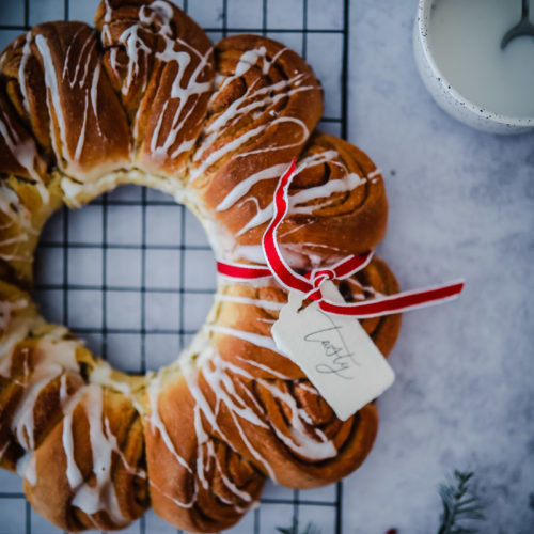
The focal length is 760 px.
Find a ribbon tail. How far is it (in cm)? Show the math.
Location: (395, 301)
Endpoints: (323, 310), (462, 288)
Span in pixels = sqrt((462 - 323)^2 + (310 - 288)^2) = 141 px
Physical span ≈ 9.0 cm
Depth = focal length * physical span / span in pixels = 760 * 9.0 / 141 = 48.5 cm
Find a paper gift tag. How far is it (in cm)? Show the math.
Location: (332, 352)
Endpoints: (288, 300), (374, 398)
Span in pixels = sqrt((374 - 288)^2 + (398 - 300)^2) = 130 px
Physical span ≈ 7.9 cm
Depth = focal length * physical span / span in pixels = 760 * 7.9 / 130 = 46.2 cm
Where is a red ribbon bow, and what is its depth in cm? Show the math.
Location: (330, 272)
Endpoints: (217, 262), (452, 298)
Span in pixels = sqrt((452 - 217)^2 + (298 - 262)^2) = 238 px
Physical span ≈ 14.6 cm
Depth = focal length * physical span / span in pixels = 760 * 14.6 / 238 = 46.6 cm
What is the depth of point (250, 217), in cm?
46.6
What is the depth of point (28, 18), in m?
0.52
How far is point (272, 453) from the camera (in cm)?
47.0
